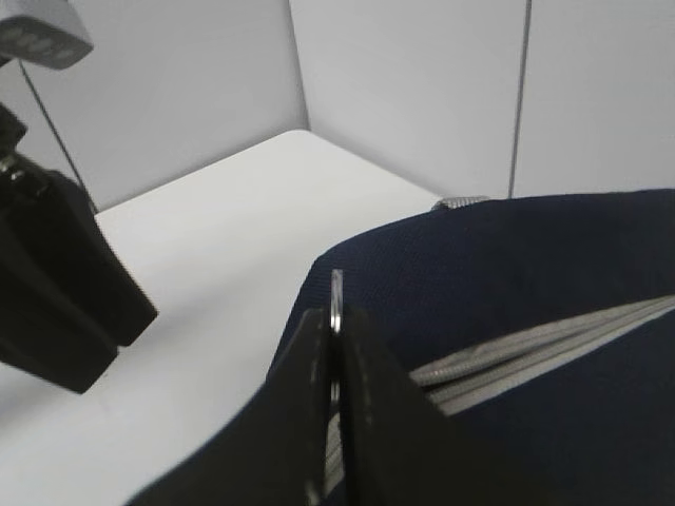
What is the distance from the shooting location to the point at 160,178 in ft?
2.474

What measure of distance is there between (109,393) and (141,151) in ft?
1.207

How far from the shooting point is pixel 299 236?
2.018ft

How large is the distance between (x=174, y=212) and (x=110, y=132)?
132 mm

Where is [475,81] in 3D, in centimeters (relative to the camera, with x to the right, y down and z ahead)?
(13.6, -15.3, 52.3)

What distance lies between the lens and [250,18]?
0.732 metres

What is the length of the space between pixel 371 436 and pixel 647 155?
0.427 metres

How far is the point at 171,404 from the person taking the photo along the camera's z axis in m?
0.446

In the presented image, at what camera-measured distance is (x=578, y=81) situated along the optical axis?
1.416ft

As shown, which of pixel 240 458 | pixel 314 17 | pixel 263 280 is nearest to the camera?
pixel 240 458

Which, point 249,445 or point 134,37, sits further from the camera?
point 134,37

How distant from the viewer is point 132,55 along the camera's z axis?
0.657 meters

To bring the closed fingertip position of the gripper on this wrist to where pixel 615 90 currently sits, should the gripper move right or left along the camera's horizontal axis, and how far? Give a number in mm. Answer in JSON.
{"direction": "right", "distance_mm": 217}

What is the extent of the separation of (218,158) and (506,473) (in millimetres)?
779

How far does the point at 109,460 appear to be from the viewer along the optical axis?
41.2 centimetres

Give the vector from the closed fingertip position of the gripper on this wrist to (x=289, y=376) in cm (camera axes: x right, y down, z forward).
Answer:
(-0.7, -0.1, -3.4)

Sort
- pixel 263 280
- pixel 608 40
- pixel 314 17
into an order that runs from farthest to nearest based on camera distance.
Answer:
1. pixel 314 17
2. pixel 263 280
3. pixel 608 40

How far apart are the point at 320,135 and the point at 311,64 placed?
0.397 feet

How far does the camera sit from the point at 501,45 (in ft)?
1.571

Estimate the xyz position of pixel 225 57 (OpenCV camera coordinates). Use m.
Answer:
(-0.162, -0.249, 0.733)

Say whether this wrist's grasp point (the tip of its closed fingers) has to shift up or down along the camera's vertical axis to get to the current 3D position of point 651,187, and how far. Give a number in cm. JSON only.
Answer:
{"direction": "up", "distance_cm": 6.3}

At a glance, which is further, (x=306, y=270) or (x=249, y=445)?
(x=306, y=270)

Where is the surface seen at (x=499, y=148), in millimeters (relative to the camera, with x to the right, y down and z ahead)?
(165, -89, 536)

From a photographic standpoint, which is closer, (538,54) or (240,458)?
(240,458)

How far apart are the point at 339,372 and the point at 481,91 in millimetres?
478

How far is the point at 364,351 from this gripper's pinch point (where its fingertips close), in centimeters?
2.7

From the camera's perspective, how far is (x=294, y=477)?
0.060 meters
